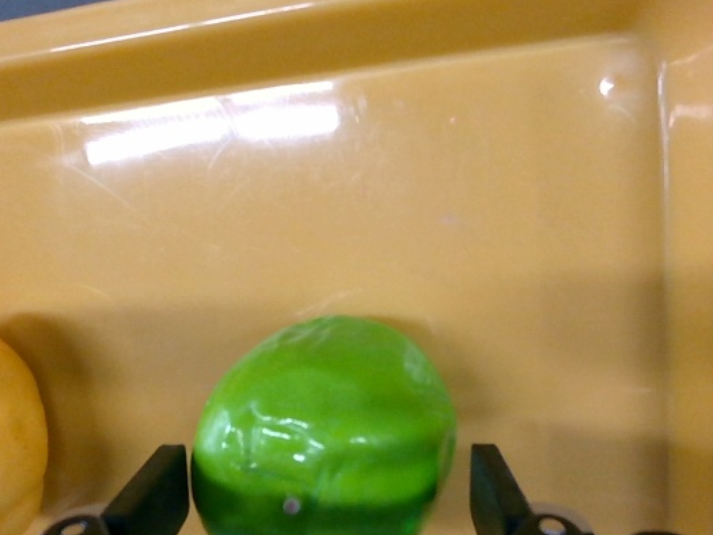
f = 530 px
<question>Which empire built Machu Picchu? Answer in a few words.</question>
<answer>The Inca Empire</answer>
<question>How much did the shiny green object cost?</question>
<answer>Can't tell from the photo.</answer>
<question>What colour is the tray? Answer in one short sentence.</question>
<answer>The tray is a yellow-orange colour.</answer>
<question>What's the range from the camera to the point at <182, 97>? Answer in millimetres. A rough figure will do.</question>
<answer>190 mm</answer>
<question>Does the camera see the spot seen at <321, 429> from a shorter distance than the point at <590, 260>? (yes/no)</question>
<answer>yes</answer>
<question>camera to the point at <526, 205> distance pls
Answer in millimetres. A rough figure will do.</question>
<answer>174 mm</answer>
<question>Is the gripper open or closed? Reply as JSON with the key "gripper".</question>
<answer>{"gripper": "open"}</answer>
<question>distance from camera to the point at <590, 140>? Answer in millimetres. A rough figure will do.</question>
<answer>168 mm</answer>
